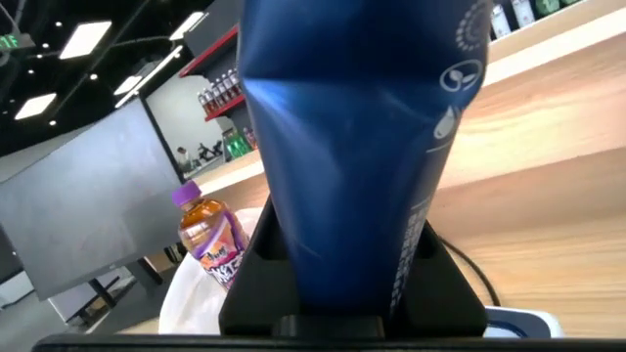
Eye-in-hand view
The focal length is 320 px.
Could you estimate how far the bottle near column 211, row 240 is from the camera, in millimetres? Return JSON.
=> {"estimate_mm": 337}
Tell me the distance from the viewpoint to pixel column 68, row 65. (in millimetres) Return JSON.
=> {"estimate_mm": 3671}
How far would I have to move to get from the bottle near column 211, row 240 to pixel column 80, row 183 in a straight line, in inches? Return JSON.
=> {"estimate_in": 18.6}
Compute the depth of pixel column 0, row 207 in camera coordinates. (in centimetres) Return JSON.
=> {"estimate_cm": 68.0}
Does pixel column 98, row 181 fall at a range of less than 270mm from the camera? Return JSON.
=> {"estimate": false}
